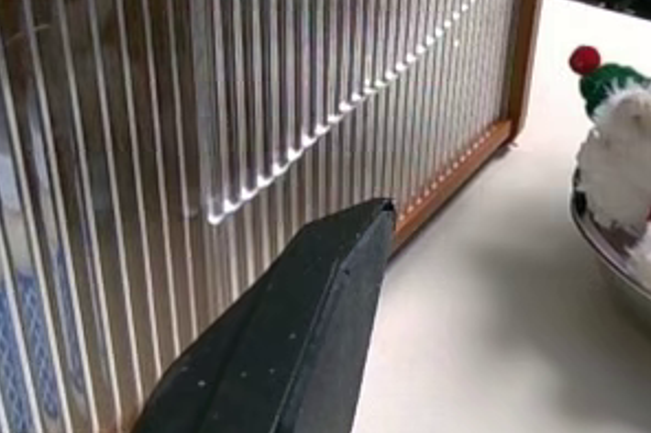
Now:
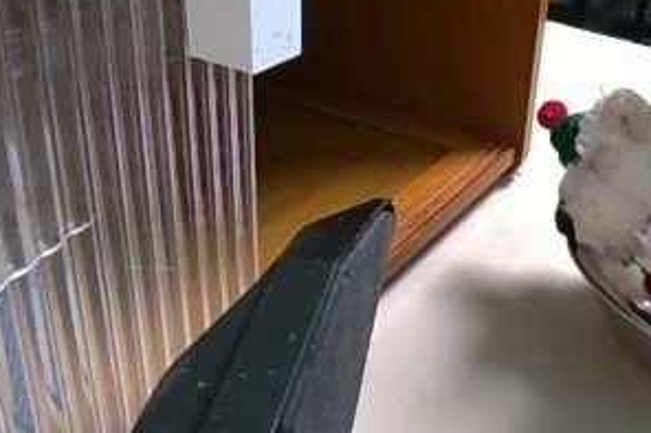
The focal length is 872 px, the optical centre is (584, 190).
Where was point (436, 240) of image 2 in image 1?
[442, 208]
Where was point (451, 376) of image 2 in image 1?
[462, 342]
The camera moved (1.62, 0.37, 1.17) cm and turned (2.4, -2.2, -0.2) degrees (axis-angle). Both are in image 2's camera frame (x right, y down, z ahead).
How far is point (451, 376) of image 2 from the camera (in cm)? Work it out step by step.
In image 1: (462, 342)
Lens distortion: small
Corrected for the turn = (462, 342) rotated by (-2.4, 2.2, 0.2) degrees = (495, 379)
Shift in x = 495 − 451 = 44 px
Pixels from centre = 495 − 584 = -89 px
Depth = (focal length × move right − pixels from centre × move ahead) ÷ shift = (872 × 1.62 − (-89) × 1.17) ÷ 44 = (1412.64 − (-104.13)) ÷ 44 = 1516.77 ÷ 44 = 34.5 cm
